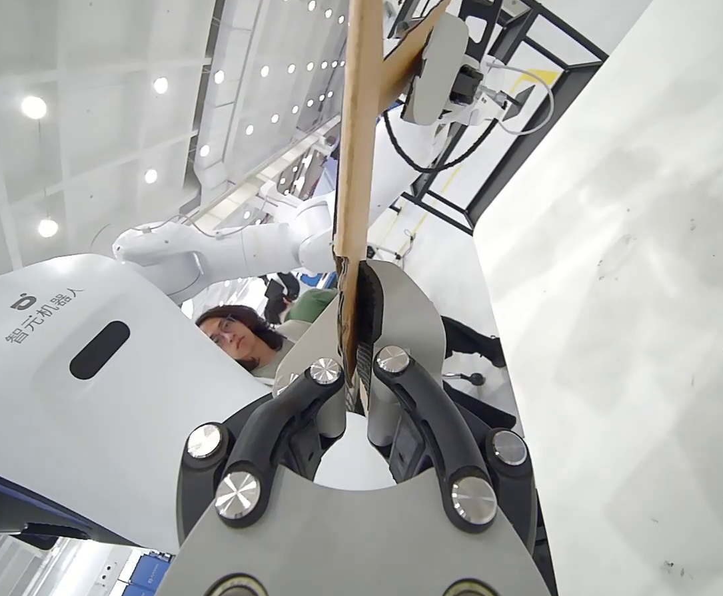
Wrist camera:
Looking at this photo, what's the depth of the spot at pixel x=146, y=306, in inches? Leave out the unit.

14.6

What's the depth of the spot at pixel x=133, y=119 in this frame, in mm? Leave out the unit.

3242

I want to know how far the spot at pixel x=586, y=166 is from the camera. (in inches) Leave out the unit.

16.5

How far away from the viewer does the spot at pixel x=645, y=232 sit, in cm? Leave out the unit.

29.4

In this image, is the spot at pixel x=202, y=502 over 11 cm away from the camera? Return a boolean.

False

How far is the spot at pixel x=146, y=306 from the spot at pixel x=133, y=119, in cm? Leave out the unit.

407.0

